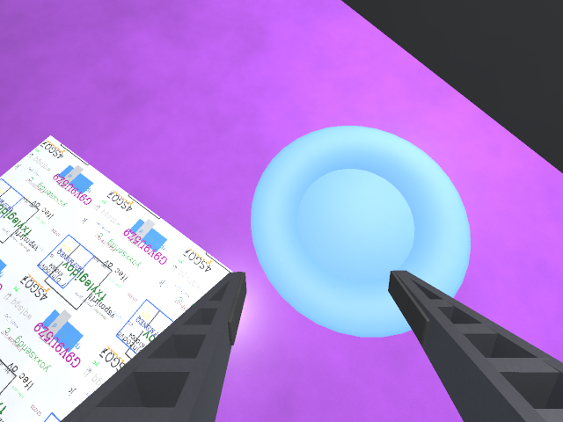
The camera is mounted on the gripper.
What's the distance between the plate at (356,227) and point (553,10)? Tell me briefly. The plate at (356,227) and point (553,10) are 24.9 cm apart.
Please compare point (59,172) and point (90,333) and say which is nearer to the camera. Tell me briefly. Weighing point (59,172) against point (90,333) for camera distance, the nearer is point (90,333).
For the log: distance between point (26,258) and point (59,172)? Tell me briefly. Measured point to point, point (26,258) and point (59,172) are 7.4 cm apart.
34 cm: is the plate at (356,227) farther than that from the camera? Write 1 for yes and 0 for no. 0
